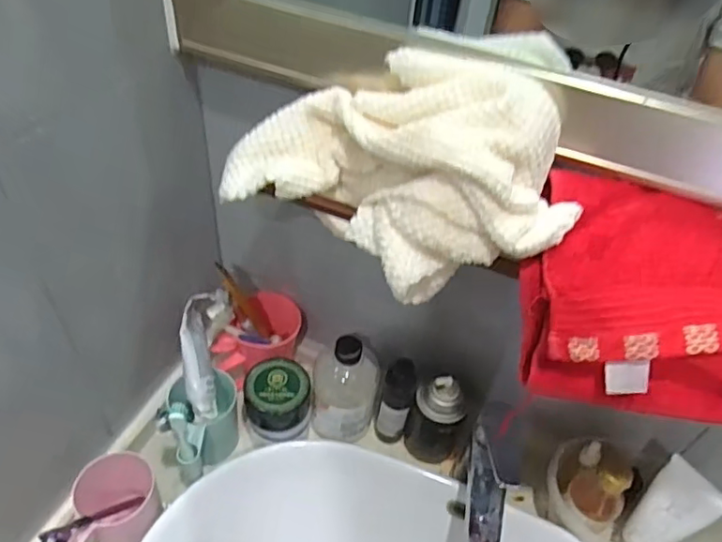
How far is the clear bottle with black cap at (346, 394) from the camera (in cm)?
67.6
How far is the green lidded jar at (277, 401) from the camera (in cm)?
67.4
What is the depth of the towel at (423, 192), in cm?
42.7
